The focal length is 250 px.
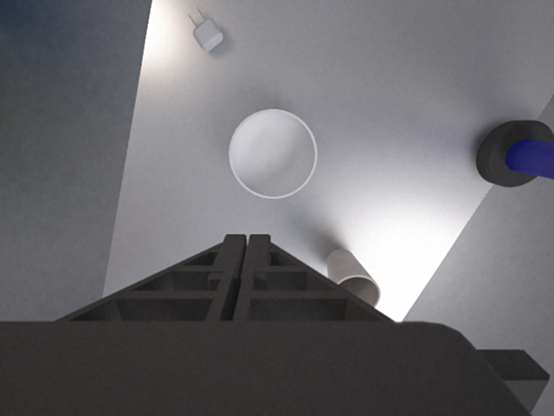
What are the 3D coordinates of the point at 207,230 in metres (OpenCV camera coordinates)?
(-0.111, 0.036, 0.404)

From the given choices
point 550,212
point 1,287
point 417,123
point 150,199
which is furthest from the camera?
point 1,287

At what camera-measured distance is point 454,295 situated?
55.36 inches

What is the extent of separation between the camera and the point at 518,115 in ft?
1.126

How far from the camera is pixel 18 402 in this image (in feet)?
0.086

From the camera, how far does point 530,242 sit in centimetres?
129.3

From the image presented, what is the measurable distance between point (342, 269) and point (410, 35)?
30.9 cm

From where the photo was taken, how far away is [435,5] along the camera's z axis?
30.3 centimetres

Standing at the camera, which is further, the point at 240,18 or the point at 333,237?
the point at 333,237

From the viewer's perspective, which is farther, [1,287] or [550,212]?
[1,287]

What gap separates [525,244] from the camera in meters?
1.298

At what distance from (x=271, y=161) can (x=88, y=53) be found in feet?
3.788

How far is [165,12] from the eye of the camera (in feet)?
1.012

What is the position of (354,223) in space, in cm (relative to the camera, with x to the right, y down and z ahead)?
(12.1, 2.4, 39.7)

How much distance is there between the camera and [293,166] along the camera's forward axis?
0.363 m

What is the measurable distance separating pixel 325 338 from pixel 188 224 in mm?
395

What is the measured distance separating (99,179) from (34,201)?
1.188 ft
